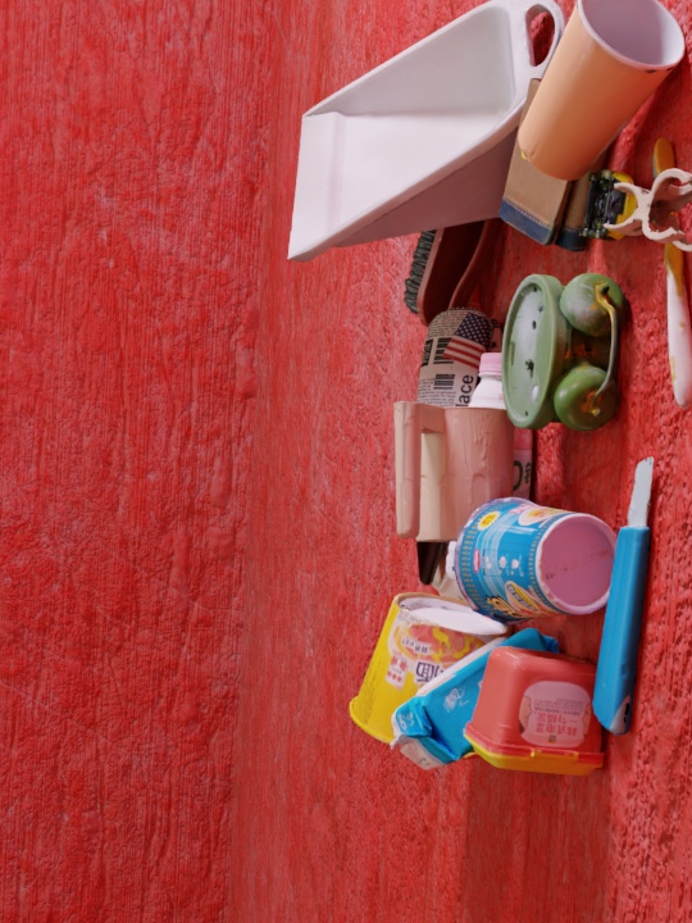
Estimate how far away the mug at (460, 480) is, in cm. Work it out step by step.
Edge pixels: (443, 406), (443, 542)
True size across the line of sight ≈ 10.7 cm
Apparent size = 542 − 406 = 136 px
Focal length ≈ 1180 px
Distance from the camera = focal length × true size ÷ apparent size = 1180 × 10.7 ÷ 136 = 92.8 cm
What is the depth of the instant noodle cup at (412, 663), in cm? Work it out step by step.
Edge pixels: (351, 719), (472, 608)
True size across the line of sight ≈ 14.5 cm
Apparent size = √((472 − 351)² + (719 − 608)²) = 164 px
Distance from the camera = focal length × true size ÷ apparent size = 1180 × 14.5 ÷ 164 = 104.3 cm
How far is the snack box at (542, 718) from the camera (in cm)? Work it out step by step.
Edge pixels: (464, 730), (603, 730)
True size across the line of sight ≈ 10.1 cm
Apparent size = 603 − 464 = 139 px
Distance from the camera = focal length × true size ÷ apparent size = 1180 × 10.1 ÷ 139 = 85.7 cm
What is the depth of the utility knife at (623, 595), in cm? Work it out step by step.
Edge pixels: (641, 461), (609, 732)
True size across the line of sight ≈ 18.6 cm
Apparent size = √((641 − 609)² + (732 − 461)²) = 273 px
Distance from the camera = focal length × true size ÷ apparent size = 1180 × 18.6 ÷ 273 = 80.4 cm
